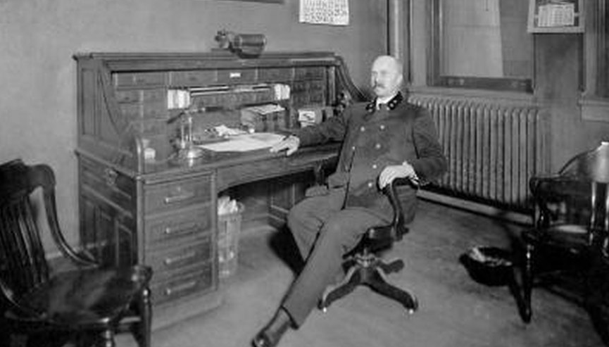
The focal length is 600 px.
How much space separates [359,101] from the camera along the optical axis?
430 centimetres

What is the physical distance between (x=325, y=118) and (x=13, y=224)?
2151mm

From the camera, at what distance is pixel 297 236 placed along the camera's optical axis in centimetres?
313

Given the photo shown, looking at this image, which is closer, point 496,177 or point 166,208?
point 166,208

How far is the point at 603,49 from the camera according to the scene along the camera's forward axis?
3.86m

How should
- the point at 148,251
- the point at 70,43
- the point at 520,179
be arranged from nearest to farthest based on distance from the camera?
1. the point at 148,251
2. the point at 70,43
3. the point at 520,179

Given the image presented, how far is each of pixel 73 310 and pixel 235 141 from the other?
1.54 m

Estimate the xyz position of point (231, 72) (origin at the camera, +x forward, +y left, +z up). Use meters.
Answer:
(3.70, 0.45, 0.62)

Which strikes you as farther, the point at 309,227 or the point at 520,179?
the point at 520,179

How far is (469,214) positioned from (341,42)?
1.71 metres

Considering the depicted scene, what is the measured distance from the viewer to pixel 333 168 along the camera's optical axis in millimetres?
3741

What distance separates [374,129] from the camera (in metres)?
3.29

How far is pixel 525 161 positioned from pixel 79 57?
3062 mm

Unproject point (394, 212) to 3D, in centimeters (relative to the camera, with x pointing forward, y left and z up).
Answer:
(297, -45, -19)

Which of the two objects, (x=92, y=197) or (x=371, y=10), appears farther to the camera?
(x=371, y=10)

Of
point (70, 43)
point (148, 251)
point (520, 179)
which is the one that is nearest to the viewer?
point (148, 251)

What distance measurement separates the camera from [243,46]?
3.68 meters

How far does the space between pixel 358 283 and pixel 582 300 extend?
1.18m

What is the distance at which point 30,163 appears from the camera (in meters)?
3.28

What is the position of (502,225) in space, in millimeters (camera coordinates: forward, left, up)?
(4548, -1495, -394)

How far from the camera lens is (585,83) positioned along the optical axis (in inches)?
157

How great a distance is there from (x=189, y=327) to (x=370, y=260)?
104 centimetres

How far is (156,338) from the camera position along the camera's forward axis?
9.21 feet
